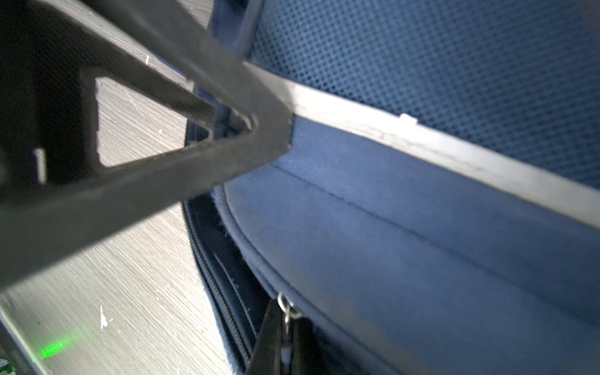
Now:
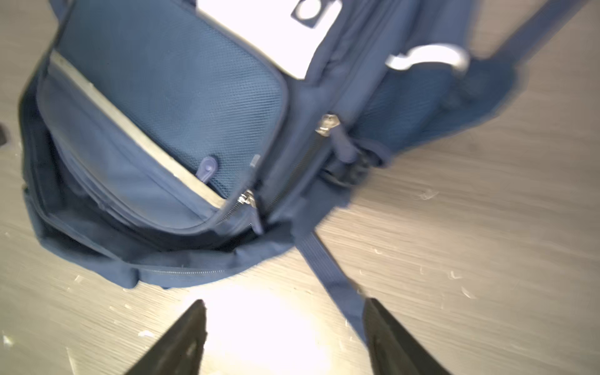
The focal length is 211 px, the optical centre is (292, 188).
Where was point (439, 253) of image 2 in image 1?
out of view
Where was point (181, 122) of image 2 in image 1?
out of view
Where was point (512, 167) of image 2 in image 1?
out of view
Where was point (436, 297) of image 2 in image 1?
out of view
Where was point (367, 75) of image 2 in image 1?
out of view
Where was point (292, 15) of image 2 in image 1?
out of view
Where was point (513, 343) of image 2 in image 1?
out of view
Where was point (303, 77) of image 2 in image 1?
out of view
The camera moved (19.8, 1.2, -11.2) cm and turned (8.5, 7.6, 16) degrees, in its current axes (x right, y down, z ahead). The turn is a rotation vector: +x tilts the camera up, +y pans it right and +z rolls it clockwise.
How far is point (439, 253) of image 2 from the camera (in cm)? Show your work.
In image 1: out of view, so can't triangulate
Estimated depth ~ 19.6 cm
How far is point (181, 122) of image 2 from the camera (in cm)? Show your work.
In image 1: out of view, so can't triangulate
Estimated depth ~ 16.8 cm
